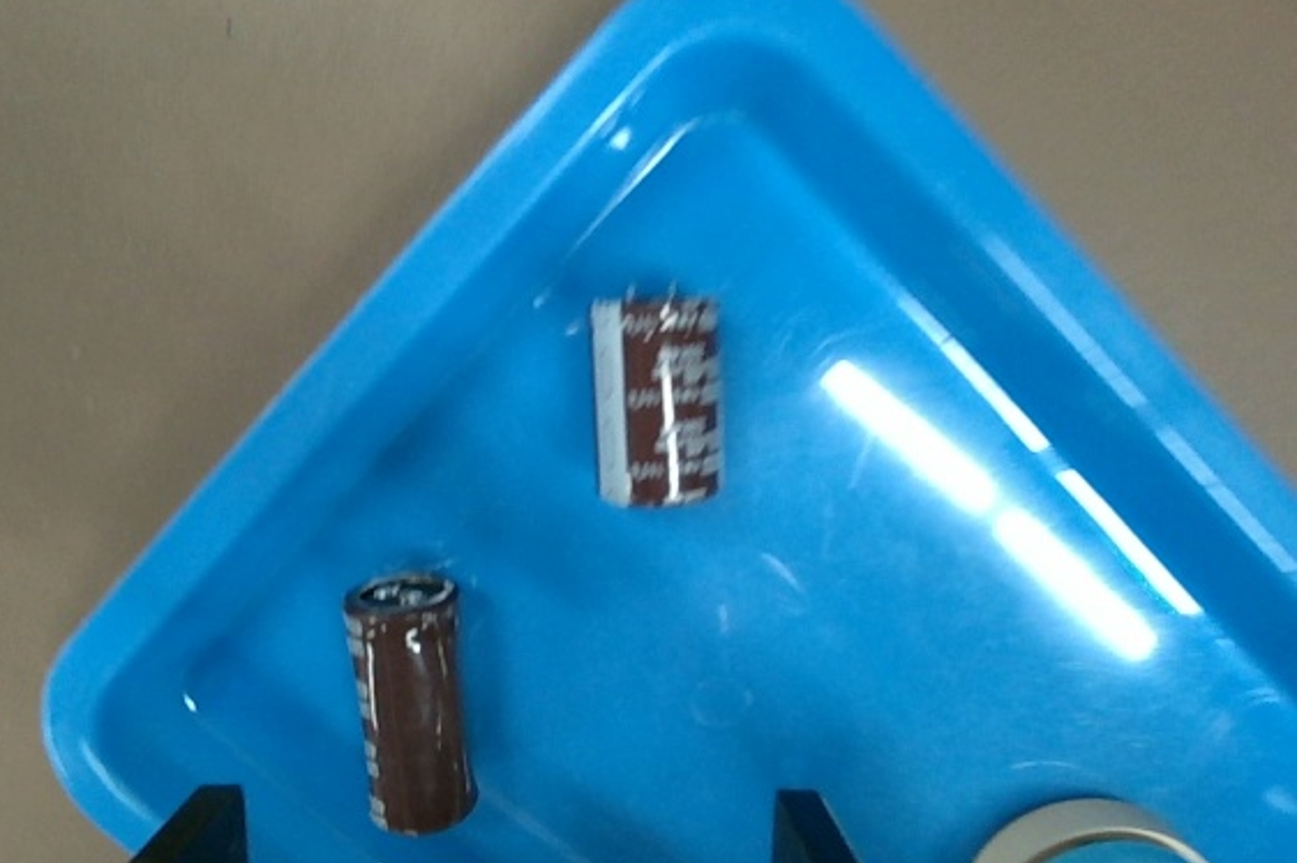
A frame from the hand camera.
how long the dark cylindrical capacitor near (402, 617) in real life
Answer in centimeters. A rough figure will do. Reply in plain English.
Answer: The longest side of the dark cylindrical capacitor near (402, 617) is approximately 7 centimeters.
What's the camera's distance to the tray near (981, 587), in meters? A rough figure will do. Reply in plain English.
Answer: The tray near (981, 587) appears at a camera distance of 0.23 meters.
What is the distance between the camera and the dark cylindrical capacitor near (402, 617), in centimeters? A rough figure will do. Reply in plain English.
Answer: The camera is separated from the dark cylindrical capacitor near (402, 617) by 22 centimeters.
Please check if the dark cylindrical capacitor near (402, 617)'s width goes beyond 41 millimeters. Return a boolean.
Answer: false
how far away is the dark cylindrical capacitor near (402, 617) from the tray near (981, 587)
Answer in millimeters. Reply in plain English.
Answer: The estimated distance from the dark cylindrical capacitor near (402, 617) to the tray near (981, 587) is 149 millimeters.
